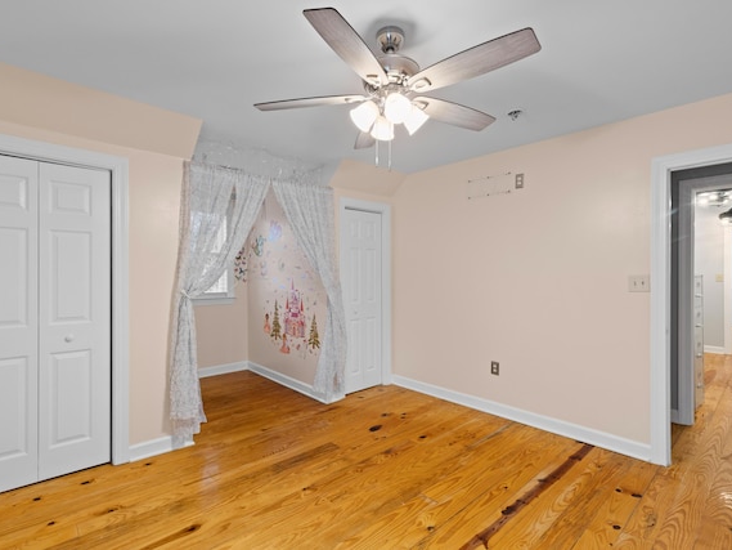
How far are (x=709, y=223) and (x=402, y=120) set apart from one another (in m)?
6.90

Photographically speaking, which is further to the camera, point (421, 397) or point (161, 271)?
point (421, 397)

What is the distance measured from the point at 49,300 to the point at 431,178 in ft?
10.9

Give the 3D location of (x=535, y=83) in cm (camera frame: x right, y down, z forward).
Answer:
(96, -108, 225)

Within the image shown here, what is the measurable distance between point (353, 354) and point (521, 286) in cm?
182

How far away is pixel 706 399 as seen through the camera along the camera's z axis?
4074 millimetres

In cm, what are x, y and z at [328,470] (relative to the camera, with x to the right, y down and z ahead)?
(-25, 129, 259)

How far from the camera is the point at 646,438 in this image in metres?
2.77

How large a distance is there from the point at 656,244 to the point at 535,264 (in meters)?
0.83

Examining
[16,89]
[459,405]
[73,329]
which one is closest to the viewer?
[16,89]

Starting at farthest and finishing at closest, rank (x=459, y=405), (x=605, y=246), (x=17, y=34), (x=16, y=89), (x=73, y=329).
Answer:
(x=459, y=405) > (x=605, y=246) > (x=73, y=329) > (x=16, y=89) > (x=17, y=34)

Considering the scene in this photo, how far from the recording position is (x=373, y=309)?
4371 mm

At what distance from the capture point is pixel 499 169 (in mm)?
3520

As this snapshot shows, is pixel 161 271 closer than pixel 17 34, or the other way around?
pixel 17 34

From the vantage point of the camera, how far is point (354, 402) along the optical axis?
12.7 feet

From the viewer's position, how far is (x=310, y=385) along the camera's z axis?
4.10 meters

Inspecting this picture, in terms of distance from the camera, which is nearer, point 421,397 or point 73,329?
point 73,329

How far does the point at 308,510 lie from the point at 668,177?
3099 mm

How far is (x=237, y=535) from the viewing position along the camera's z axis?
1.96 meters

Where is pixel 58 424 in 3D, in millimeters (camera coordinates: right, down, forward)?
(-1956, 949, 2447)

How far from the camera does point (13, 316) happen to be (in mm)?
2289

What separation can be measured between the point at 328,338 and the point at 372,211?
1461 millimetres

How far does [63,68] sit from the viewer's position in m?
2.03
